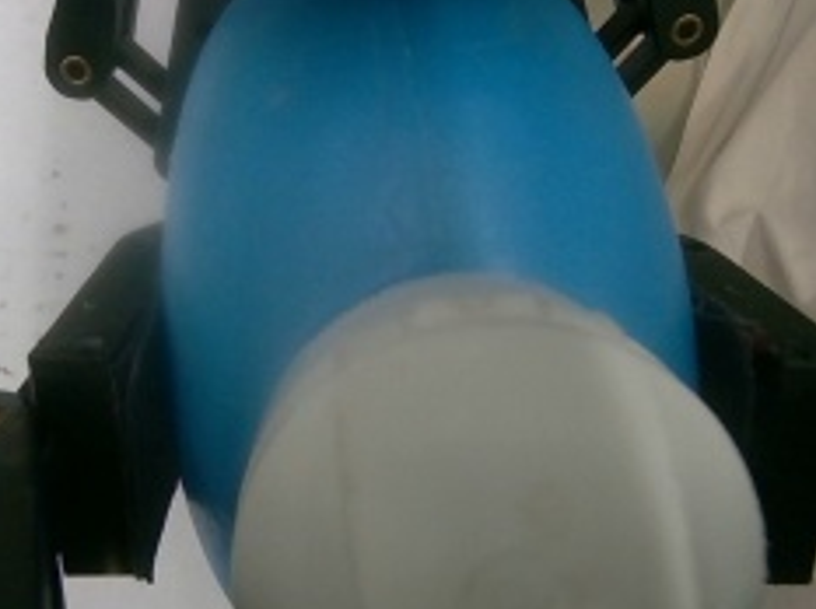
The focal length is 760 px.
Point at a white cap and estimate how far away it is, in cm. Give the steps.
Location: (499, 495)
Endpoints: (253, 460), (740, 460)
Size in the image = 740 − 253 = 487 px
Real size ≈ 3.7 cm
Distance from the camera = focal length × real size / size in the image = 760 × 3.7 / 487 = 5.8 cm
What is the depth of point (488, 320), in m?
0.060
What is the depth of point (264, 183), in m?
0.079
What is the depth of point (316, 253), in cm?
7.5
